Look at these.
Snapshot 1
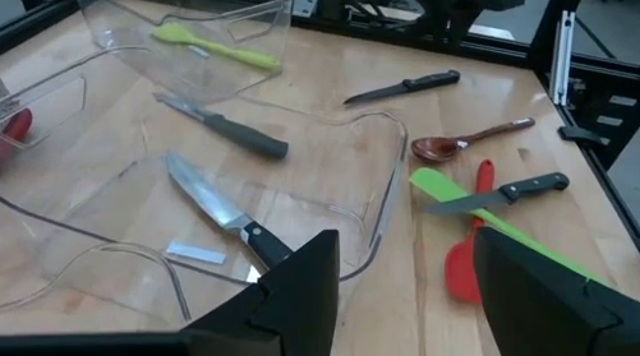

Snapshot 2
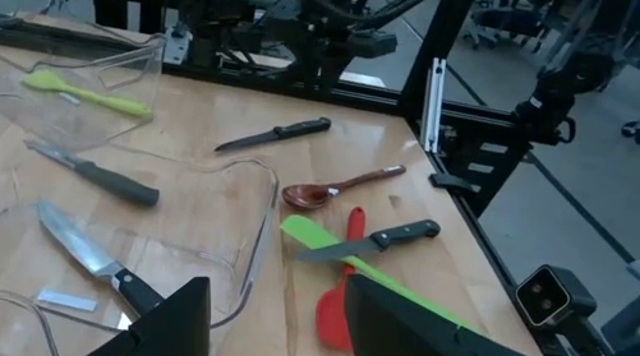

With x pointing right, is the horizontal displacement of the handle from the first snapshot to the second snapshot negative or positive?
negative
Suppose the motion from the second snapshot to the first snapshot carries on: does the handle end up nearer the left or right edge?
right
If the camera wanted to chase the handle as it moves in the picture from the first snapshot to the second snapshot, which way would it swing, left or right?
left
